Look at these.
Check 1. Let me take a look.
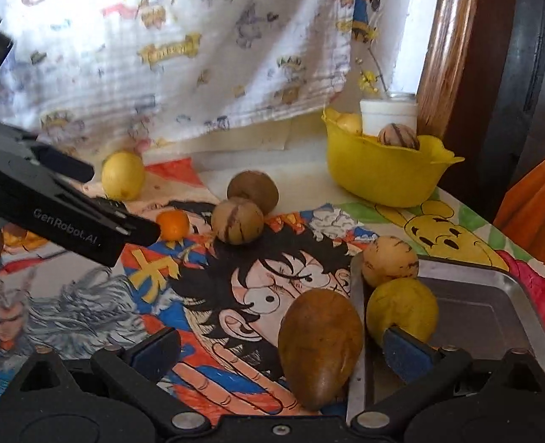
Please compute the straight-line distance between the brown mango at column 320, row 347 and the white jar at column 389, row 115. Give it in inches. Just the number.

12.9

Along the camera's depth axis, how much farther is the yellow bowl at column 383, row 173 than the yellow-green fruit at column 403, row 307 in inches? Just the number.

7.6

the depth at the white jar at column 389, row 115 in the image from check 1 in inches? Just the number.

15.0

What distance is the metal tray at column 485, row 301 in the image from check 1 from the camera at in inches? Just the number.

10.2

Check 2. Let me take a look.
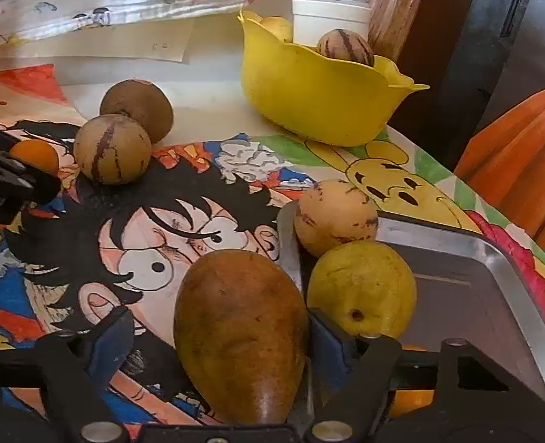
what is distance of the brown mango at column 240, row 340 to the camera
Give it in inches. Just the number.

4.6

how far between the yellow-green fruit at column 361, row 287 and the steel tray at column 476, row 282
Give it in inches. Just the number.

6.4

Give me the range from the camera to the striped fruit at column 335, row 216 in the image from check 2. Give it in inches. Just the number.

8.7

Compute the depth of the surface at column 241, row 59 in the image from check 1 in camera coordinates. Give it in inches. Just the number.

14.9

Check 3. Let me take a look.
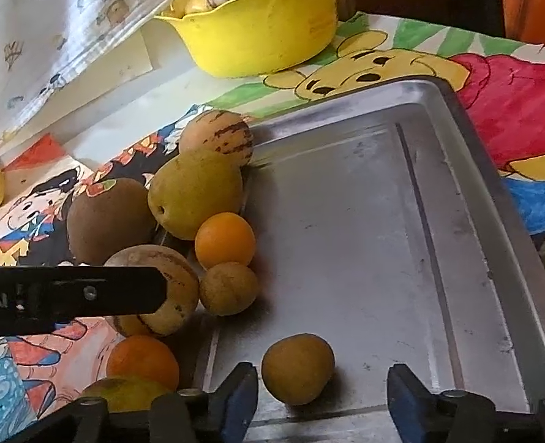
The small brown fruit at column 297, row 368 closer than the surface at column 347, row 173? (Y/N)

Y.

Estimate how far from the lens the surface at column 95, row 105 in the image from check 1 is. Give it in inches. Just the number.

11.2

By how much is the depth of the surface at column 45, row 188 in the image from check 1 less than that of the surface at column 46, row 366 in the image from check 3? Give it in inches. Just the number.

4.8

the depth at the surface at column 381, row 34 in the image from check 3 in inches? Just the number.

19.3

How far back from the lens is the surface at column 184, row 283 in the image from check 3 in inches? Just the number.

8.3

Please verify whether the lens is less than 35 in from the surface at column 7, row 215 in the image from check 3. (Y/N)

Y.

